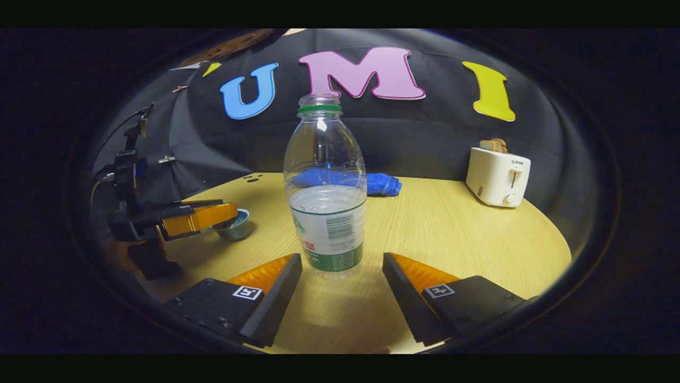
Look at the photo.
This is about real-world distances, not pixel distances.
Euclidean pixel (414, 103)–pixel (382, 133) ... 16.4 cm.
nearer the camera, pixel (327, 97) or pixel (265, 94) ... Pixel (327, 97).
camera range to pixel (382, 133) ... 52.0 cm.
pixel (428, 157) depth from viewpoint ... 51.9 cm.
pixel (265, 94) distance from pixel (327, 97) ... 55.8 cm.
